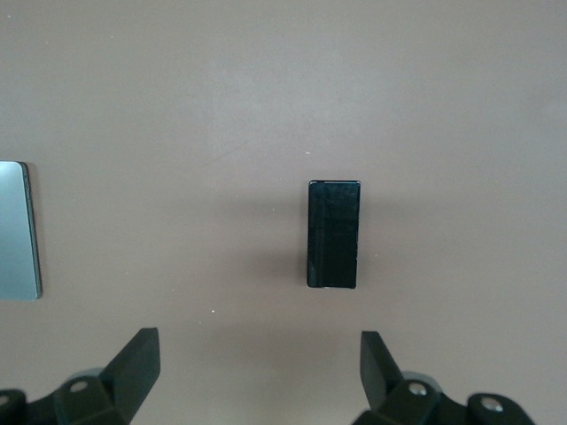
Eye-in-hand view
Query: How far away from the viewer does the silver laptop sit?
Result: about 51.6 centimetres
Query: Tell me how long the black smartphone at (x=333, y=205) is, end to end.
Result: about 15.6 centimetres
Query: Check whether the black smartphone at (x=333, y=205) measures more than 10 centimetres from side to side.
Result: no
